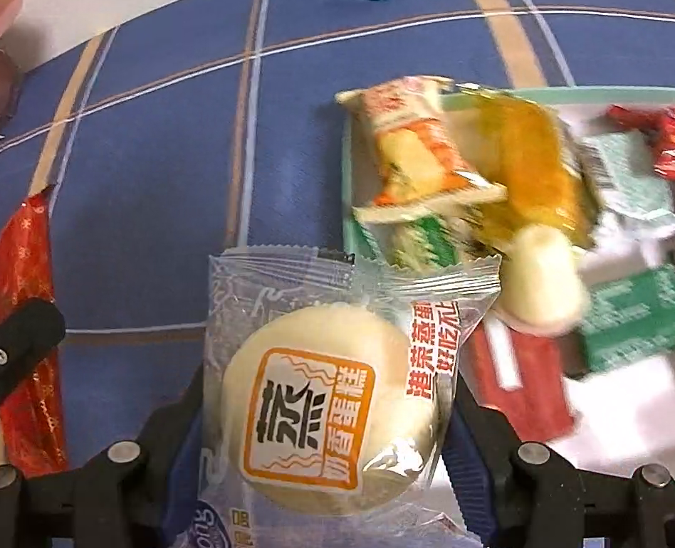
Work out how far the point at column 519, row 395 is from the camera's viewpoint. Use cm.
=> 17.9 centimetres
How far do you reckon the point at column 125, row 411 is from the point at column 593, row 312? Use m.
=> 0.270 metres
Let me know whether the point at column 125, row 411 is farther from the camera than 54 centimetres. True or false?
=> false
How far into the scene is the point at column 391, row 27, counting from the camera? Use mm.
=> 309 millimetres
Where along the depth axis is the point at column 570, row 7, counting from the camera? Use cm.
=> 28.2 centimetres
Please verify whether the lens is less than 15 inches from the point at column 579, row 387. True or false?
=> true
